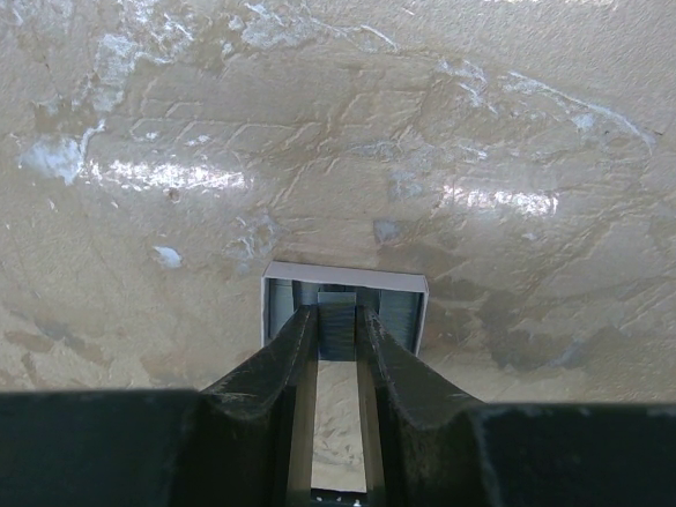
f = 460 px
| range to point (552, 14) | 124 millimeters |
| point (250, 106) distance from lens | 139 millimeters |
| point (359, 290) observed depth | 153 millimeters |
